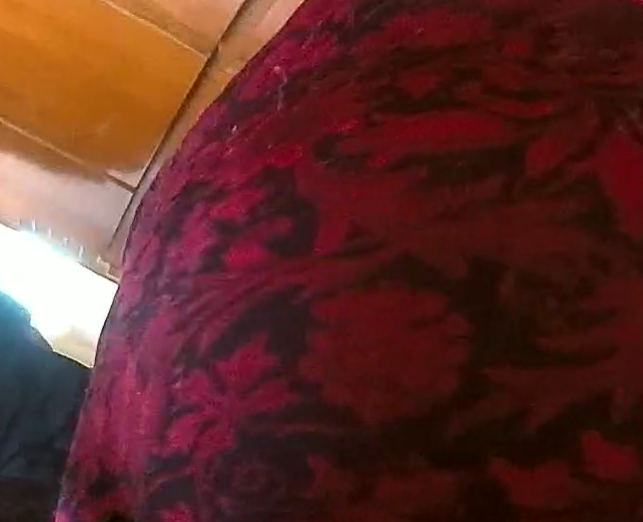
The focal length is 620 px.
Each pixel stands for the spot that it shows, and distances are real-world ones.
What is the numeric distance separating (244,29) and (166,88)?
15.0 cm

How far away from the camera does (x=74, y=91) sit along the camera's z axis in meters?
0.710

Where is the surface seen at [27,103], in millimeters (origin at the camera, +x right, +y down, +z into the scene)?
(-404, -228, 762)

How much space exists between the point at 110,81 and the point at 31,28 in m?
0.120

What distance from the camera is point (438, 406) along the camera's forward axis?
8.1cm

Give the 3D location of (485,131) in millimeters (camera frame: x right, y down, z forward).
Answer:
(26, -22, 96)

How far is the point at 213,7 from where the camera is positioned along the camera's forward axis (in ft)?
1.752

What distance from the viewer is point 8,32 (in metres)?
0.638

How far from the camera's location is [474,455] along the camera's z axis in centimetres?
7.7

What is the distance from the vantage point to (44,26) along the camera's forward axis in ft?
2.017

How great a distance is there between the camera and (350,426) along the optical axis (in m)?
0.083

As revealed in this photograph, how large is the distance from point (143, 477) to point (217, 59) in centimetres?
55.4

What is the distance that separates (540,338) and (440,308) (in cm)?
1.5

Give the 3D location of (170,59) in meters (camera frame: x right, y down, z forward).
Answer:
(-0.161, -0.215, 0.615)

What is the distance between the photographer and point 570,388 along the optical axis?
0.079 meters

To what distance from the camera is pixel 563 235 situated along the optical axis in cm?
8.7
